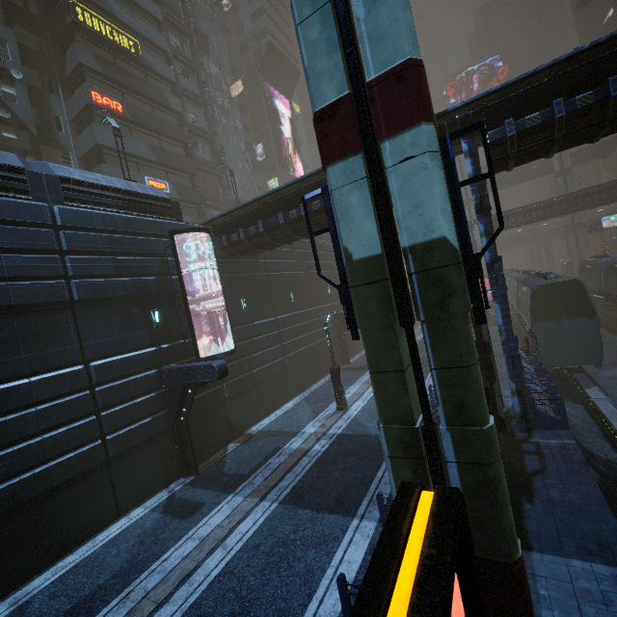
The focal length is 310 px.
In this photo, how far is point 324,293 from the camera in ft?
95.1

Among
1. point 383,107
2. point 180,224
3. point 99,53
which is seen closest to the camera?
point 383,107

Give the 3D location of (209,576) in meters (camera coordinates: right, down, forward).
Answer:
(-2.58, 7.00, 8.05)

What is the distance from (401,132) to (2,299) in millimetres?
12367

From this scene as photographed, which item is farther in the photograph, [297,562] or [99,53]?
[99,53]

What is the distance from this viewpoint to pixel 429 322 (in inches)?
225

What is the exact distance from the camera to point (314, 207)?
577 inches

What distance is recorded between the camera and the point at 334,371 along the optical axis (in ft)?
57.9

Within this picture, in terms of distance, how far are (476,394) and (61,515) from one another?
13.2 metres

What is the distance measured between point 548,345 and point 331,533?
15729 millimetres

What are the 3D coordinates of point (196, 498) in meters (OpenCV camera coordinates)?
(-4.30, 7.30, 11.82)

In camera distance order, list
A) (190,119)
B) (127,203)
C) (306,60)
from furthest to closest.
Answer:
(190,119)
(127,203)
(306,60)

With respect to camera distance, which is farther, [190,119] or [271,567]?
[190,119]

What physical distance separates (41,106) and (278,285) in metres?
21.8

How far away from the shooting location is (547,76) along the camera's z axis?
10125 mm

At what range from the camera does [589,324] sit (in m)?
16.1

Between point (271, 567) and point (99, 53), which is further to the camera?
point (99, 53)

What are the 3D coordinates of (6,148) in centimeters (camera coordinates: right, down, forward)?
(-1894, -1000, 1933)

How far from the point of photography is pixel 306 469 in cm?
1230

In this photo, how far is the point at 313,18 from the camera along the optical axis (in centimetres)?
606

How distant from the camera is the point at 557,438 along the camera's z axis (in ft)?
35.6

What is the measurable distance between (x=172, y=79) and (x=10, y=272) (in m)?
29.2

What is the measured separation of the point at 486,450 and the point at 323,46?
818 centimetres
